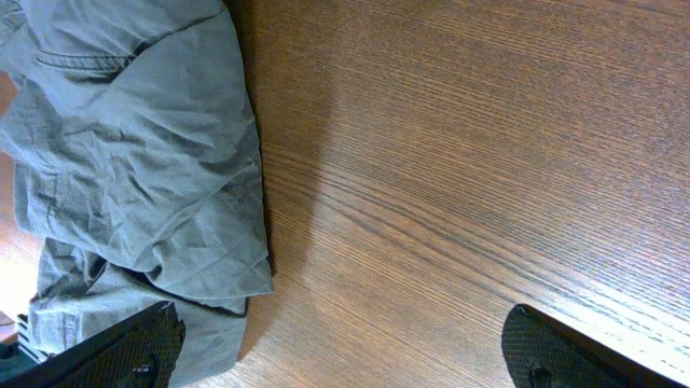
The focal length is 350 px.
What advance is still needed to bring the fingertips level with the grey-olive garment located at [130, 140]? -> approximately 0.165 metres
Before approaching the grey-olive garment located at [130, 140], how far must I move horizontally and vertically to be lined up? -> left: 0.149 metres, up: 0.003 metres
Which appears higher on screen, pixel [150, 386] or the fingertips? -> the fingertips
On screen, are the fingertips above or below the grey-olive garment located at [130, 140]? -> below
